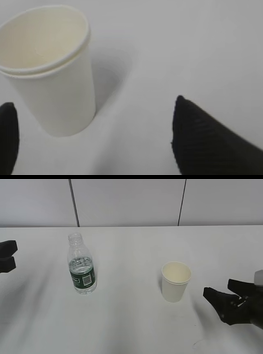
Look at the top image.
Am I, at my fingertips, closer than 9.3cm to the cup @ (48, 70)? Yep.
